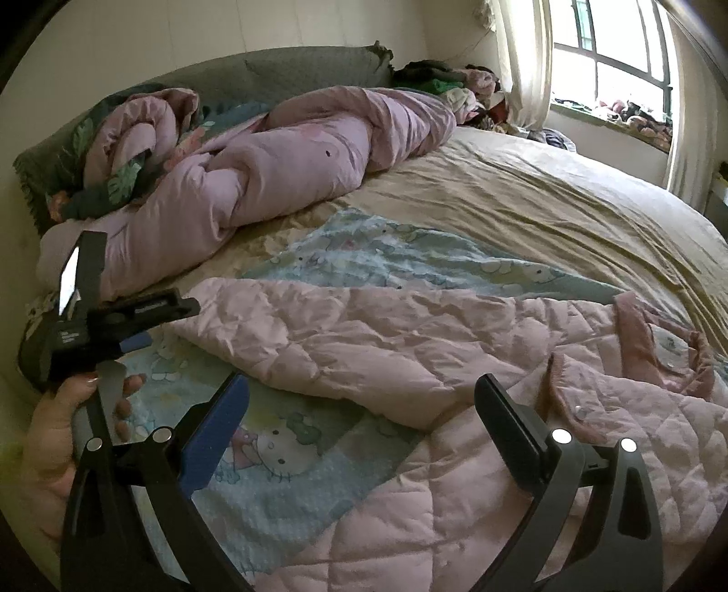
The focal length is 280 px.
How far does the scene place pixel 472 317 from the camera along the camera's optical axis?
28.9cm

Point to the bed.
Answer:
[546, 214]

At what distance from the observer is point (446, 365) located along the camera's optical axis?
0.249 metres

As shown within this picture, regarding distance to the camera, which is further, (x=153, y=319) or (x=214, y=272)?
(x=214, y=272)

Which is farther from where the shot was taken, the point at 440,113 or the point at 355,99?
the point at 440,113

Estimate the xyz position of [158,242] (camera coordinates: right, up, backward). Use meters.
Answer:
(-0.414, 0.116, -0.450)

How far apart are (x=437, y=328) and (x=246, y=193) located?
0.480 m

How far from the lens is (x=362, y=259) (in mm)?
474

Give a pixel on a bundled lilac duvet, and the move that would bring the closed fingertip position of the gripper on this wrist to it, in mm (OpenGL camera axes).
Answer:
(273, 173), offset (-188, 302, -399)

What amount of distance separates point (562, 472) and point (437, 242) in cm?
45.6

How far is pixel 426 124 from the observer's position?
0.792m

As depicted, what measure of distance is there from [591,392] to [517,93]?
7.909ft

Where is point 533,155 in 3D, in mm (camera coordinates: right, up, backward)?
(712, 600, -895)

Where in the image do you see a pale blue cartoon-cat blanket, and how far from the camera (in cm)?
[291,460], 23.2 cm

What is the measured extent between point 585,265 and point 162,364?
2.355 feet

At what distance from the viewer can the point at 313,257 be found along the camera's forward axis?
491 millimetres

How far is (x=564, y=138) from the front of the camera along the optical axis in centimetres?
151.0

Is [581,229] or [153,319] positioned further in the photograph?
[581,229]

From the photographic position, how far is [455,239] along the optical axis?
46.4 cm

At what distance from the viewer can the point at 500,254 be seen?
1.379ft
